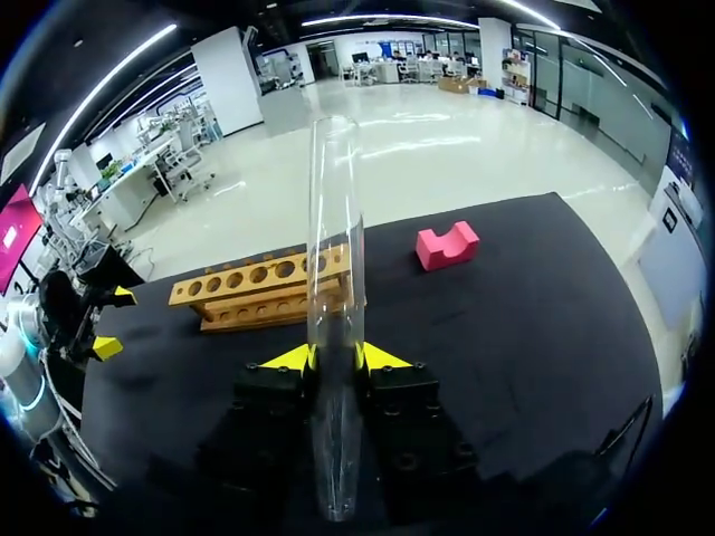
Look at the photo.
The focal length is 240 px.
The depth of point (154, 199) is 2.88 meters.
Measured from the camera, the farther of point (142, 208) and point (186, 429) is point (142, 208).
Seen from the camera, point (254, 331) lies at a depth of 0.29 meters.
